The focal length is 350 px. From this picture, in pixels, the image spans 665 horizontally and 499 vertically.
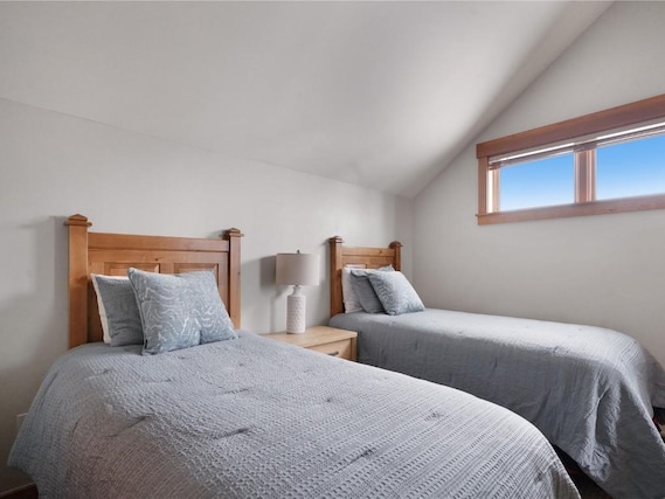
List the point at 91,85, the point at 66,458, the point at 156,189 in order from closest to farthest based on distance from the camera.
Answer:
the point at 66,458
the point at 91,85
the point at 156,189

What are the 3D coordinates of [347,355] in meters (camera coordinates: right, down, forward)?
(0.11, 0.78, 2.56)

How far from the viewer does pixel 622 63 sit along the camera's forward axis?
2.65 meters

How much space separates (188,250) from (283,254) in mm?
653

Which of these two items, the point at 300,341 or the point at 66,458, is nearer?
the point at 66,458

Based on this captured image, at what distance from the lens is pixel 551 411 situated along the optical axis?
1698mm

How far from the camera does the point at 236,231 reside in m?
2.38

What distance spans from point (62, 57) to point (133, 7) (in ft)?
1.34

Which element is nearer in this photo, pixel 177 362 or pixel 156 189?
pixel 177 362

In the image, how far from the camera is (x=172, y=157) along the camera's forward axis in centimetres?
214

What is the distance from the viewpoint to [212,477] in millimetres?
667

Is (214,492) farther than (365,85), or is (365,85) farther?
(365,85)

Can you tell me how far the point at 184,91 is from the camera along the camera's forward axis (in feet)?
6.22

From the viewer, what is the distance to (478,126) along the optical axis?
10.8 feet

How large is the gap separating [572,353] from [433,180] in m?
2.39

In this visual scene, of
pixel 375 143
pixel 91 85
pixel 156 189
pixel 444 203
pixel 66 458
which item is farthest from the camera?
pixel 444 203

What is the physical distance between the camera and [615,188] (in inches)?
105

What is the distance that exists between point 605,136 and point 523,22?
108cm

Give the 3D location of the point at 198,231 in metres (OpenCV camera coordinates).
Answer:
(-0.88, -0.12, 2.25)

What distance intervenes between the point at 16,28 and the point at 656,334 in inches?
157

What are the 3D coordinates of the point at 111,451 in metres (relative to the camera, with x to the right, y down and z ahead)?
(-0.55, 0.50, 0.85)

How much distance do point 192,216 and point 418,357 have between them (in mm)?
1721

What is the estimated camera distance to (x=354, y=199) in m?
3.36
